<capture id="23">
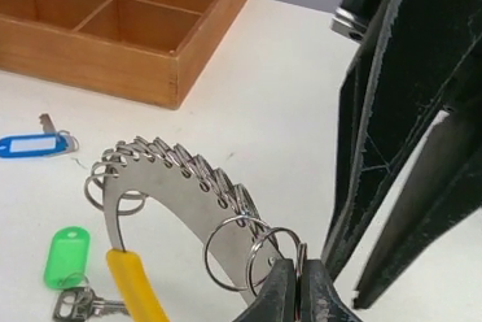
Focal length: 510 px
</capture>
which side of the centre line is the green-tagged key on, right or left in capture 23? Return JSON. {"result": "left"}
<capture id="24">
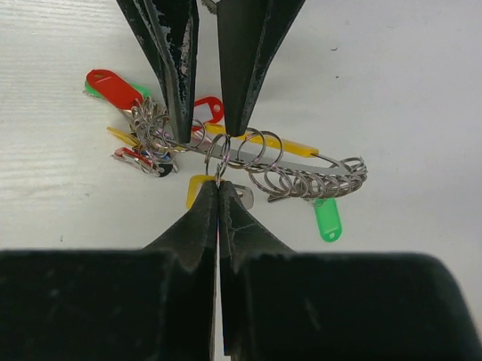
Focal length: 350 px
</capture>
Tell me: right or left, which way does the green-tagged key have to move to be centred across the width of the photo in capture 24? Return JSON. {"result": "left"}
